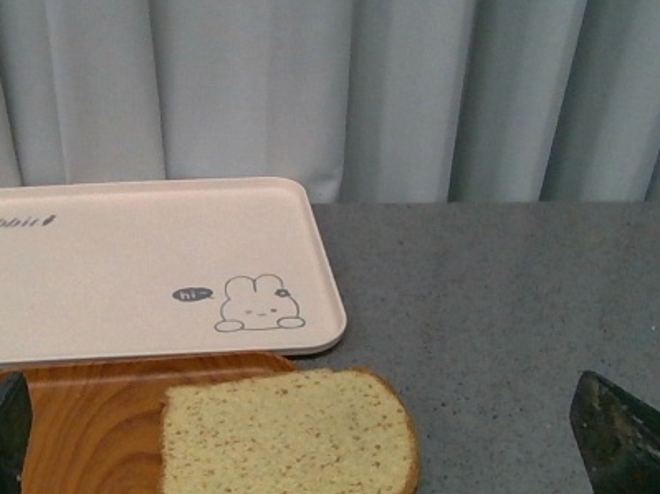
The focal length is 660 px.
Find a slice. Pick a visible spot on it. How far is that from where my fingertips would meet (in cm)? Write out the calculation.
Where the fingertips would meet: pixel (286, 388), depth ≈ 10.0 cm
Slice: pixel (290, 463), depth ≈ 35.4 cm
Forward = object depth − fingertip depth = 35.4 − 10.0 = 25.4 cm
Right of the fingertips ≈ 2.2 cm
Down from the fingertips ≈ 9.8 cm
Distance = √(forward² + right² + down²) = √(25.4² + 2.2² + 9.8²) = 27.3 cm
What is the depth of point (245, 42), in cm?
60.0
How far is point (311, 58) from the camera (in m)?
0.609
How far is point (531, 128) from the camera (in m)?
0.635
